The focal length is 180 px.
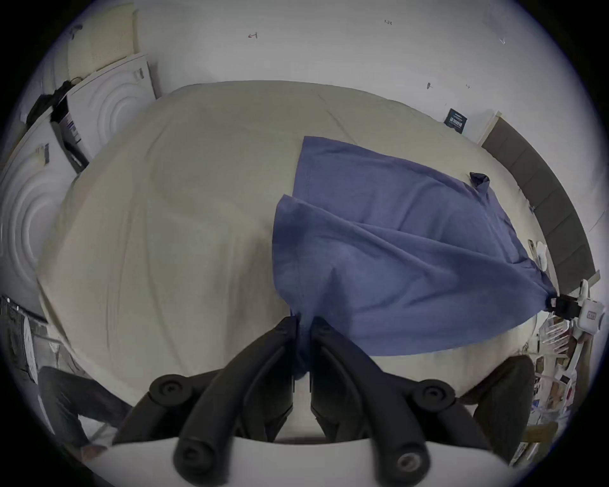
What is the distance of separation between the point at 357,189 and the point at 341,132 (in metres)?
0.184

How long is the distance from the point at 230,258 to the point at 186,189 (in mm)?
136

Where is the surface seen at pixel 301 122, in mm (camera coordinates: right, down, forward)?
(-8, -266, 336)

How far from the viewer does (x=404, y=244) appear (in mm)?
204

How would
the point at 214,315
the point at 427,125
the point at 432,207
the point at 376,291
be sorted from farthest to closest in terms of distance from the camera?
the point at 427,125 → the point at 432,207 → the point at 376,291 → the point at 214,315

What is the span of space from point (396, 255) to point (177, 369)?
0.269m

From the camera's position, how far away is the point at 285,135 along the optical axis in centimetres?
30.0

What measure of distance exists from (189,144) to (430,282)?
0.460 metres

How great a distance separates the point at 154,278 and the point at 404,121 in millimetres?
785

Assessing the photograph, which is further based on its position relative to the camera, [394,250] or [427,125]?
[427,125]

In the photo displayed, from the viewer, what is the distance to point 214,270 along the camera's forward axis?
170 millimetres

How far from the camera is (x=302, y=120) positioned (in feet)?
1.129

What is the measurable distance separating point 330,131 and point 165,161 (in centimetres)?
33.4

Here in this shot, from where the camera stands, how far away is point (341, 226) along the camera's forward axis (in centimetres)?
20.2

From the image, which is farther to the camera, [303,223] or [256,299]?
[303,223]

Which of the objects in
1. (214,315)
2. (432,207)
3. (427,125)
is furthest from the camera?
(427,125)

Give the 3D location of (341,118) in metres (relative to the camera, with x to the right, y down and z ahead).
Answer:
(0.093, -0.321, 0.381)

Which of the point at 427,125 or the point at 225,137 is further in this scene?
the point at 427,125

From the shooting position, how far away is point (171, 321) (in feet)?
0.456

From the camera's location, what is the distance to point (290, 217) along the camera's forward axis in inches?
8.03

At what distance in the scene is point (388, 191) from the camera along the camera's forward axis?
24.9 centimetres

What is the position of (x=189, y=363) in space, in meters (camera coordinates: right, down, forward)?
(-0.110, 0.114, 0.124)

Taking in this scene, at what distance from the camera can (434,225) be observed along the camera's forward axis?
0.234 meters
